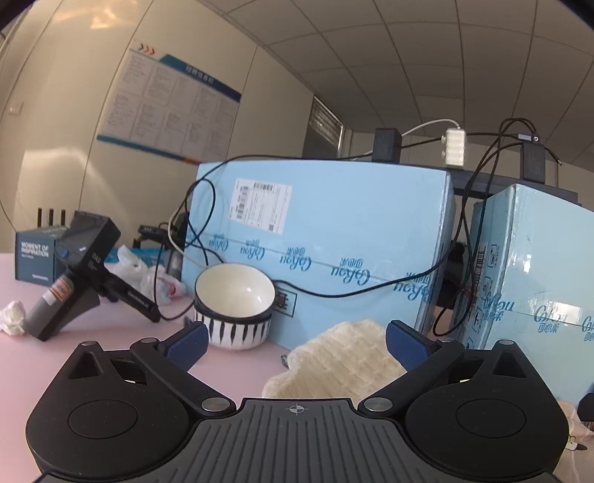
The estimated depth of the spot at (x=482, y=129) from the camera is 107.6 in.
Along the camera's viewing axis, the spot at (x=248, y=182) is 17.5 in out.
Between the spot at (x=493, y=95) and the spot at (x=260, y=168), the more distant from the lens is the spot at (x=493, y=95).
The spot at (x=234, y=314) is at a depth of 13.7 in.
